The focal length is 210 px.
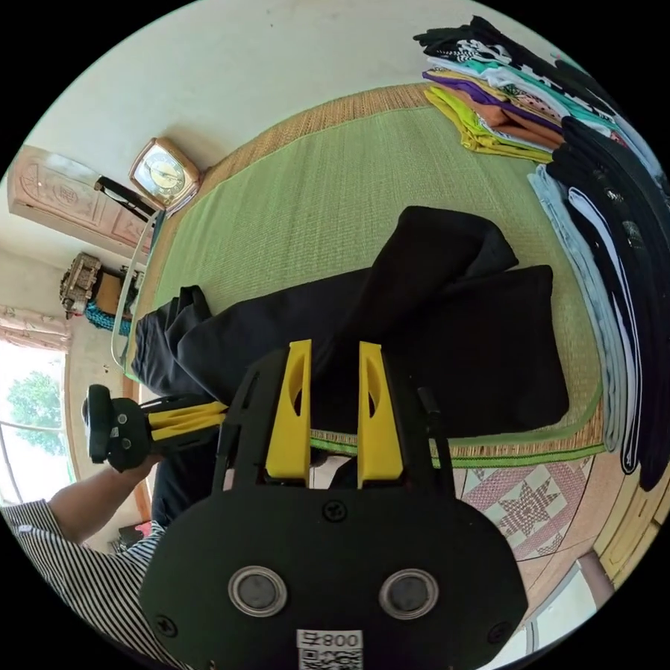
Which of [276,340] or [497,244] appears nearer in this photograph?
[497,244]

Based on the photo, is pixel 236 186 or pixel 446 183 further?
pixel 236 186

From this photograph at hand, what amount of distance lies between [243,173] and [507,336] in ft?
2.876

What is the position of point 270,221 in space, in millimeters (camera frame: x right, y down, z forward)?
(-152, -268, 445)

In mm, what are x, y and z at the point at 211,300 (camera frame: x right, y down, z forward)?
(-317, -93, 484)

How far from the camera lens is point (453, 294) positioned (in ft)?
0.766

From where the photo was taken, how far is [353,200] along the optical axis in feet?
1.169

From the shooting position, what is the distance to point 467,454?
193mm

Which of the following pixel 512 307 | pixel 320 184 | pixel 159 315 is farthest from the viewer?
pixel 159 315

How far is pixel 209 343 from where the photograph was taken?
0.370 m

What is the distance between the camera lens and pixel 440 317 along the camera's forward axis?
0.238 meters

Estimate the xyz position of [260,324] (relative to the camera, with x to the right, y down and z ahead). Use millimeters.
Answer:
(-129, -18, 348)

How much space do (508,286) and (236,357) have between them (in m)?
0.432

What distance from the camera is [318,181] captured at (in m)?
0.410

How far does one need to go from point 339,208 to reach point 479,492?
1.065 metres

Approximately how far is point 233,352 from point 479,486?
98.1 centimetres

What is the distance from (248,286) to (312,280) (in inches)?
6.61

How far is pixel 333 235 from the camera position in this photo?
35.5 cm

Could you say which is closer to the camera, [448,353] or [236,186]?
[448,353]

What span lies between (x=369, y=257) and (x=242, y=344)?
0.261 meters

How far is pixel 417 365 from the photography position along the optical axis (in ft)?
0.781

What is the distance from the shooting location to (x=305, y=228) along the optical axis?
39.1cm

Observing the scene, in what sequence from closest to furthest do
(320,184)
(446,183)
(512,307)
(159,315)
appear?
1. (512,307)
2. (446,183)
3. (320,184)
4. (159,315)
